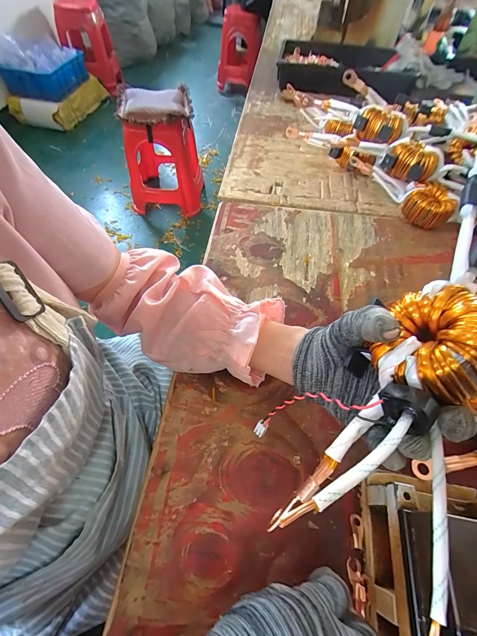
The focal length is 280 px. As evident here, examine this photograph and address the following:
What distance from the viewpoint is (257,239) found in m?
0.451

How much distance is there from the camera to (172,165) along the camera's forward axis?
1.956 meters

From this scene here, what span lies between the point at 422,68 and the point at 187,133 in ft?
3.536

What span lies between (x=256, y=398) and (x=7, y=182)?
27.6 cm

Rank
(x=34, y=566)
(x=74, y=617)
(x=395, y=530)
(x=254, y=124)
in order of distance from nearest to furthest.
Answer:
(x=395, y=530), (x=34, y=566), (x=74, y=617), (x=254, y=124)

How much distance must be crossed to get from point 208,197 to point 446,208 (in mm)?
1560

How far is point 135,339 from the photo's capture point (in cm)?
45.8

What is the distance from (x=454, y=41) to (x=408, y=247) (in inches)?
37.36

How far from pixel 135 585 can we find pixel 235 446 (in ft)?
0.417

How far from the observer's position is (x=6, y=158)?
185 mm

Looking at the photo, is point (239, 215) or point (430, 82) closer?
point (239, 215)

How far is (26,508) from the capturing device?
19.3 centimetres

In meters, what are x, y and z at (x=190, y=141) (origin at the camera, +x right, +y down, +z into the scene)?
(-0.268, -0.989, 1.588)

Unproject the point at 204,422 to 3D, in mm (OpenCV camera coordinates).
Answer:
(-35, 108, 291)

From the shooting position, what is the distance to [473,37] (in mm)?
821

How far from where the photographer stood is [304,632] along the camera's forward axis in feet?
0.504

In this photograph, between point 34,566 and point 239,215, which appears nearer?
point 34,566

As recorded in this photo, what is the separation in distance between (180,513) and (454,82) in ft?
3.975

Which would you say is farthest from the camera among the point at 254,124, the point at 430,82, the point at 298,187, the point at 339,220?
the point at 430,82

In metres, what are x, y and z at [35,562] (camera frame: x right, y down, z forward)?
(-0.195, 0.235, 0.272)

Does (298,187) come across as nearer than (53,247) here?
No

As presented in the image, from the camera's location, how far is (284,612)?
0.161 metres

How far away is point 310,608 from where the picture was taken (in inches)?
6.35
